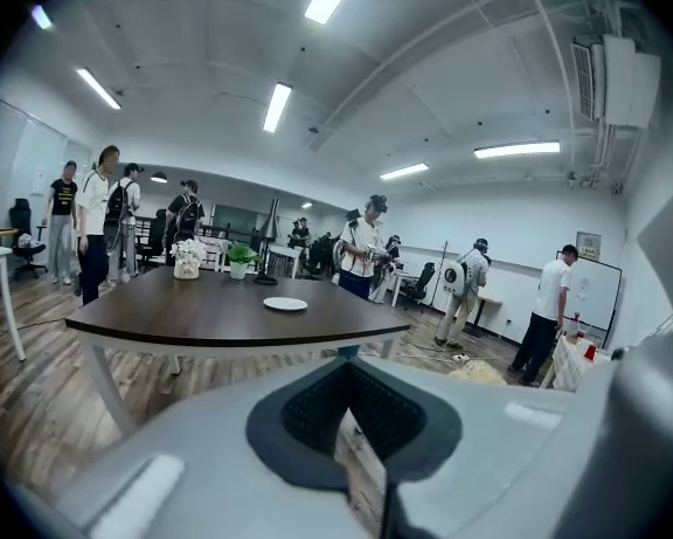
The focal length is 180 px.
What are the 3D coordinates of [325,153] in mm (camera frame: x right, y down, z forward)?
(-304, -2956, 4047)

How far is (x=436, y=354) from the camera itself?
1.851 meters

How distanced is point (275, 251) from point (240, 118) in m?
3.137

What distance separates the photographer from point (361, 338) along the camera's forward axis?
606 millimetres

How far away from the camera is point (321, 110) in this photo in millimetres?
2641

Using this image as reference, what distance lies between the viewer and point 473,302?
1.945m

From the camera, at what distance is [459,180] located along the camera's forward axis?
3.072 metres

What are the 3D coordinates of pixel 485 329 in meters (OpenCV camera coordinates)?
(2.922, 1.184, 2.738)

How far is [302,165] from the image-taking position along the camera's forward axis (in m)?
3.932

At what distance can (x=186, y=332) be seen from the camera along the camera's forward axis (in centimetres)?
35.7

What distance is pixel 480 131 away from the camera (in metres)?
1.832

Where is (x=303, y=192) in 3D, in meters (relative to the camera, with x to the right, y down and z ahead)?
(-0.835, -1.915, 4.160)

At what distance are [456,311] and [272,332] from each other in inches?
93.91

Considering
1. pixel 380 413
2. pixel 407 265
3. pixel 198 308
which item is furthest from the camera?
pixel 407 265

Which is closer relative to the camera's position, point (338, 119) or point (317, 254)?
point (338, 119)

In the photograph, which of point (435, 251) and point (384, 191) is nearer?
point (435, 251)

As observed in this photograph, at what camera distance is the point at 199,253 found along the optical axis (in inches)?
28.60

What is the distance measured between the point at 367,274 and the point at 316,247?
2.530m

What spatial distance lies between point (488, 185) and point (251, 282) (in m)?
4.342

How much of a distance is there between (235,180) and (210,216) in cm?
112.2

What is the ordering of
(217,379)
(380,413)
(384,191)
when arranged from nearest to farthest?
(380,413) < (217,379) < (384,191)

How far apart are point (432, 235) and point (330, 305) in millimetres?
3873

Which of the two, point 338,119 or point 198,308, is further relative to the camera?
point 338,119
